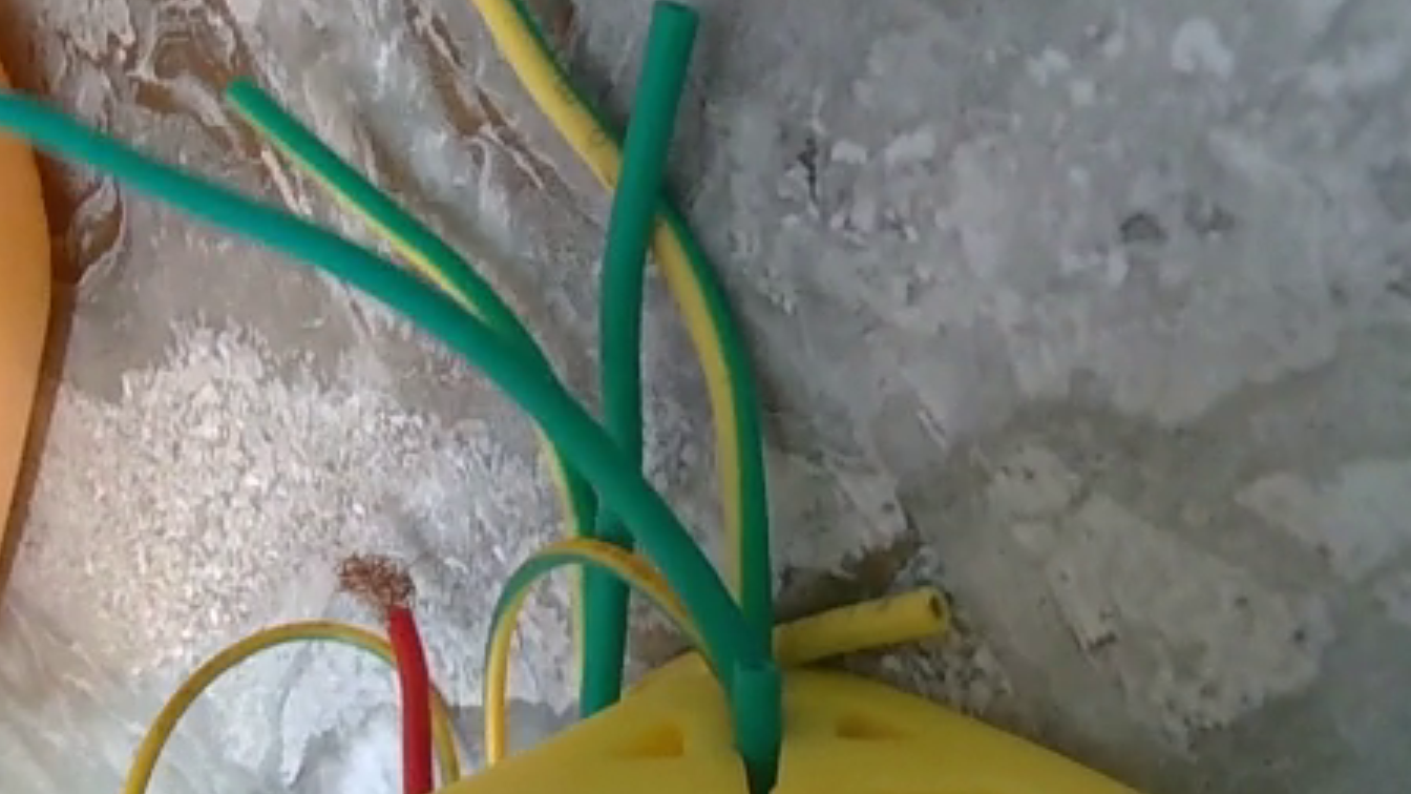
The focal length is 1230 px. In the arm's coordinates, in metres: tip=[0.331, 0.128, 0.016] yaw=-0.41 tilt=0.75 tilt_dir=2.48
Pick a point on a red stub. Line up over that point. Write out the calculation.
Red stub: pixel (414, 701)
Going straight down, the gripper lands at: (784, 715)
Offset right in the picture ≈ -0.047 m
Offset up in the picture ≈ -0.018 m
Picture right, in the arm's axes = (cos(yaw), sin(yaw)) = (cos(-0.41), sin(-0.41)) = (0.917, -0.399)
Picture up, in the arm's axes = (-sin(yaw), cos(yaw)) = (0.399, 0.917)
Move = offset right · picture right + offset up · picture up = -0.047 · (0.917, -0.399) + (-0.018) · (0.399, 0.917) = (-0.050, 0.002) m
Goal = tip + move = (0.331, 0.128) + (-0.050, 0.002) = (0.281, 0.130) m
Length of the move = √((-0.050)² + 0.002²) = 0.050 m
Lined up already (within 0.02 m)? 0.050 ≥ 0.02, so no
